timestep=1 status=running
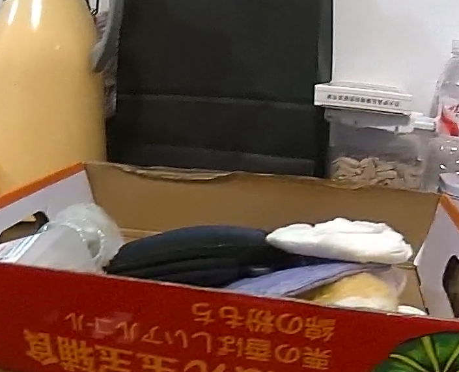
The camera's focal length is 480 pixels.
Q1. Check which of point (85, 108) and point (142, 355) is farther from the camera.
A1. point (85, 108)

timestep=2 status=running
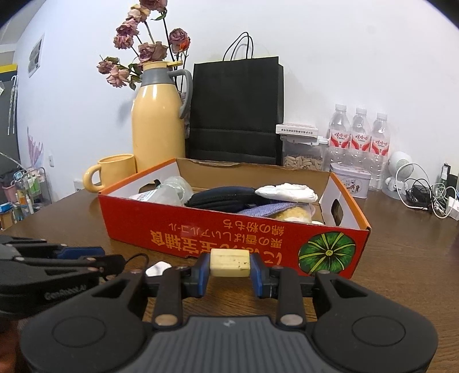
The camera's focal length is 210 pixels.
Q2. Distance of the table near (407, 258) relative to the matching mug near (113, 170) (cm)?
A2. 59.5

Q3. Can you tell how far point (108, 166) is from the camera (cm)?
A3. 42.7

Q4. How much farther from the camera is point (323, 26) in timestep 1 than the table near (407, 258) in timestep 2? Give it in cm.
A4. 28.2

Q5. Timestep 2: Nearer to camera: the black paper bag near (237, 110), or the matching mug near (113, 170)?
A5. matching mug

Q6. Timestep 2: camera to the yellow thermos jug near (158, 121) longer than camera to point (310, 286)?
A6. yes

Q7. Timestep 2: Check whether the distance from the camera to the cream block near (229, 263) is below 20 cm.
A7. yes

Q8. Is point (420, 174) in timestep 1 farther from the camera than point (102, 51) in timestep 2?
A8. no

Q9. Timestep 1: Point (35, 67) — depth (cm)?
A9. 46.3

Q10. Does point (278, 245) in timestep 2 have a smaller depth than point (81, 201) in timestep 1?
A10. yes

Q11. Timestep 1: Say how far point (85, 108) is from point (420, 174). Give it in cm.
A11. 35.9

